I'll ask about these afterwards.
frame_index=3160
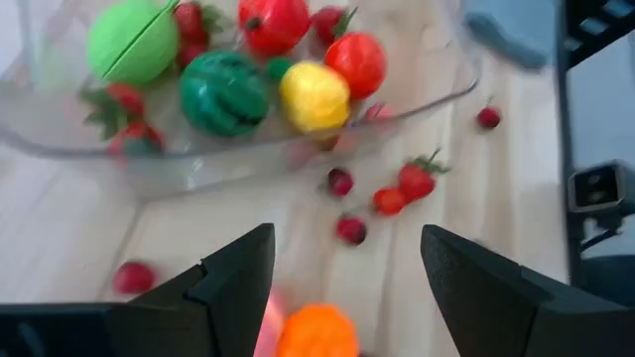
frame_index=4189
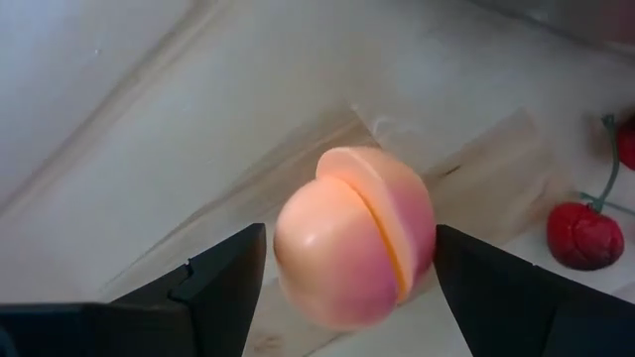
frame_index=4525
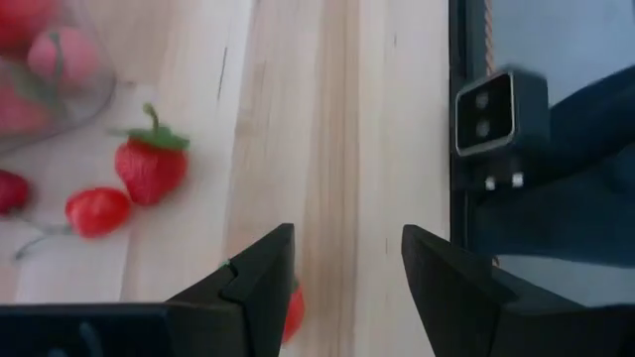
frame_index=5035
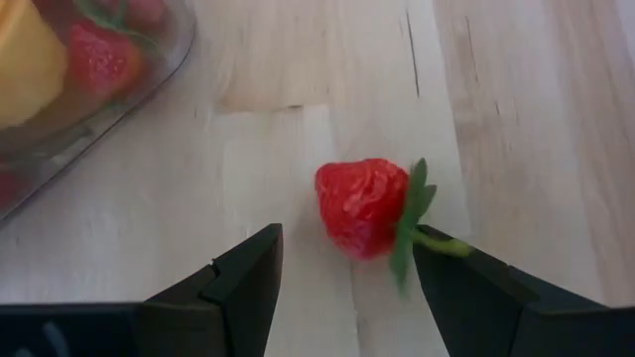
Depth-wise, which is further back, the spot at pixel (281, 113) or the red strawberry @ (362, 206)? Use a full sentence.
Between the spot at pixel (281, 113) and the red strawberry @ (362, 206), the more distant from the lens is the spot at pixel (281, 113).

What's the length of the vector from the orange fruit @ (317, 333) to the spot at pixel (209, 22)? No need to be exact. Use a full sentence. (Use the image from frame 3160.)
From the orange fruit @ (317, 333) to the spot at pixel (209, 22) it is 0.24 metres.

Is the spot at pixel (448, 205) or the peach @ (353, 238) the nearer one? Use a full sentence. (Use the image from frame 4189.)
Looking at the spot at pixel (448, 205) and the peach @ (353, 238), the camera sits closer to the peach @ (353, 238).

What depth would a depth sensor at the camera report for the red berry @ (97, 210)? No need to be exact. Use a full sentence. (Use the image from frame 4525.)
From the look of it, the red berry @ (97, 210) is 0.14 metres from the camera.

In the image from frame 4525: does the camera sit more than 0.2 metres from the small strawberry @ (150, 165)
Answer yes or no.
no

